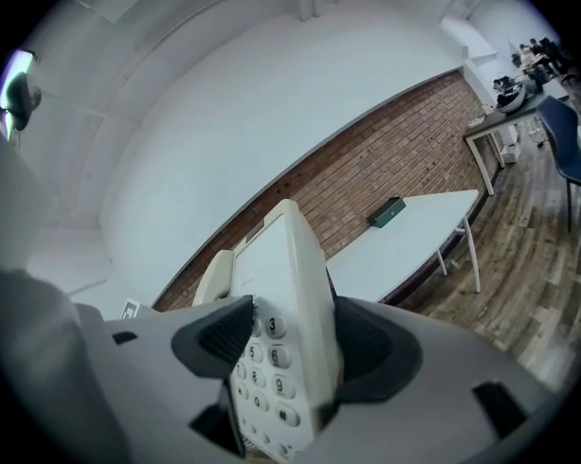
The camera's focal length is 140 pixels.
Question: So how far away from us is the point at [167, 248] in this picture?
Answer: Around 100.1 centimetres.

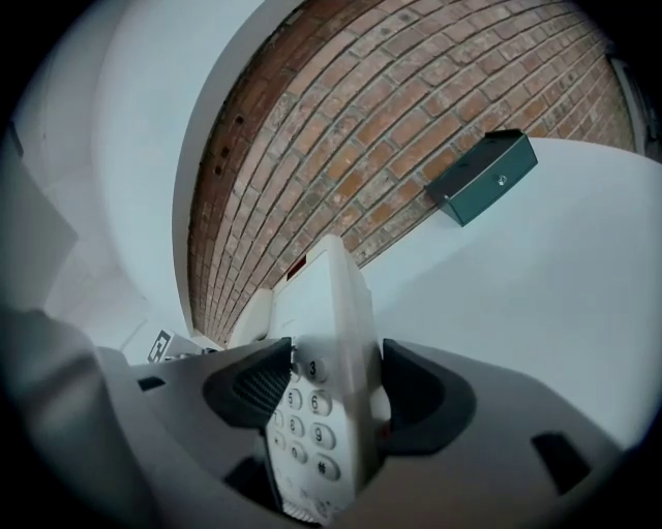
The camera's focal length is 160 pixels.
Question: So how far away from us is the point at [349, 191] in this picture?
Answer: Around 41.3 centimetres.

